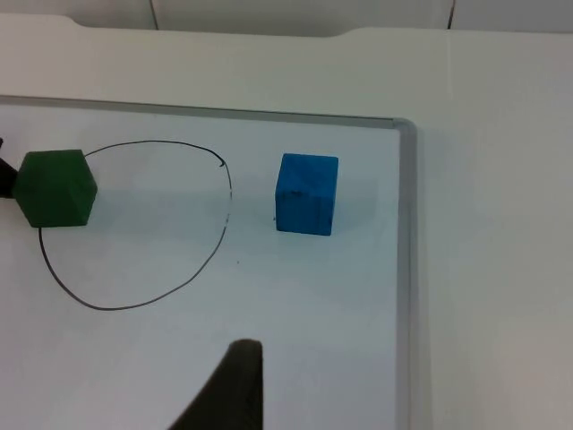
The whole blue cube at (x=305, y=194) is approximately 48 millimeters in width.
